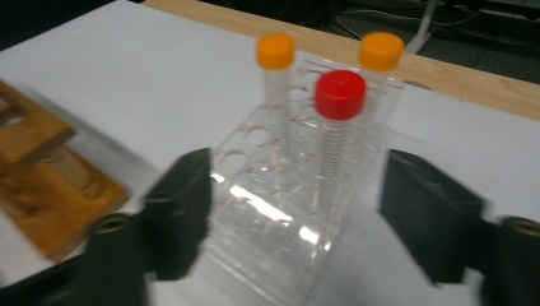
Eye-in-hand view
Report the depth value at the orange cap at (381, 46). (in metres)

0.137

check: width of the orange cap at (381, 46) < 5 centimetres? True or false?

true

